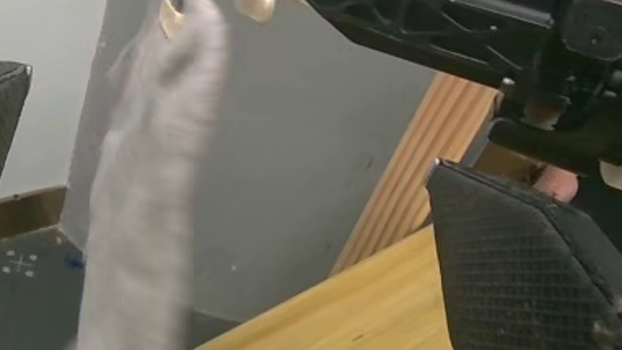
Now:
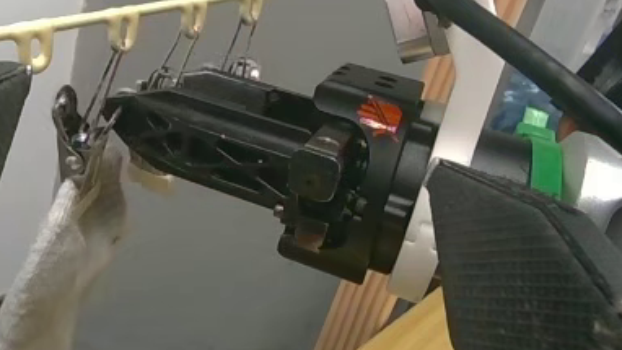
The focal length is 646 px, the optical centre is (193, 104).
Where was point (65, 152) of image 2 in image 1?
moved
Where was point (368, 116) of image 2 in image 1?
moved
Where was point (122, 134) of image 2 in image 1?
moved
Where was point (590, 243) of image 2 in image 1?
on the gripper
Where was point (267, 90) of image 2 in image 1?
moved
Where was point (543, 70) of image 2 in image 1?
moved
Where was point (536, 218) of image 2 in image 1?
on the gripper
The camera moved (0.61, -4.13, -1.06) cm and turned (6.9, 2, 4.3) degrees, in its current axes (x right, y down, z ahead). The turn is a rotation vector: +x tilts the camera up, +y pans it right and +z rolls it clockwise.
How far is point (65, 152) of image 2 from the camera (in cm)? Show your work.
Same point in image 1: it moved, so can't triangulate
Depth by eye ≈ 18.4 cm
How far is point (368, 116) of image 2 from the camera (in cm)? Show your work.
Same point in image 1: it moved, so can't triangulate
Depth by eye ≈ 17.0 cm
